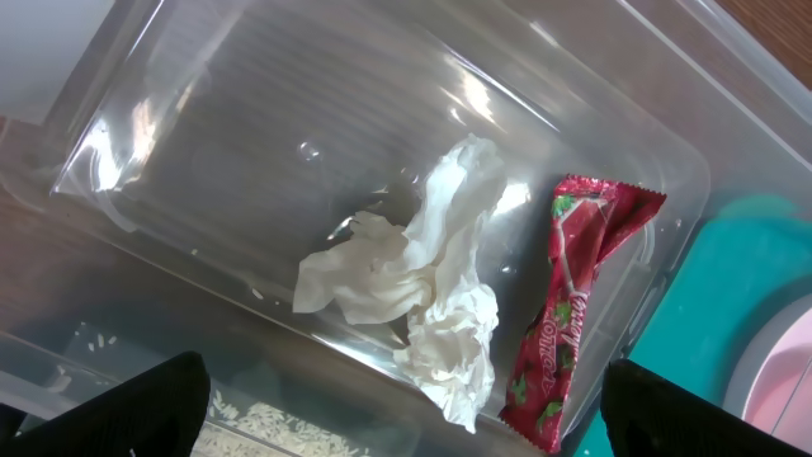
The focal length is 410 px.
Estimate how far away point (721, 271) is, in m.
0.264
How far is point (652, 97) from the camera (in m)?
0.243
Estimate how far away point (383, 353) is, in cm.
22.7
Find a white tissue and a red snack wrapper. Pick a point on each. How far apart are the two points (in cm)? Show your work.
White tissue: pixel (399, 272), depth ~ 16.7 cm
Red snack wrapper: pixel (602, 208), depth ~ 21.6 cm
Offset across the image ~ 10.9 cm
Depth offset = 21.6 - 16.7 = 4.9 cm
Distance = sqrt(offset across the image**2 + depth offset**2) = sqrt(10.9**2 + 4.9**2) = 12.0 cm
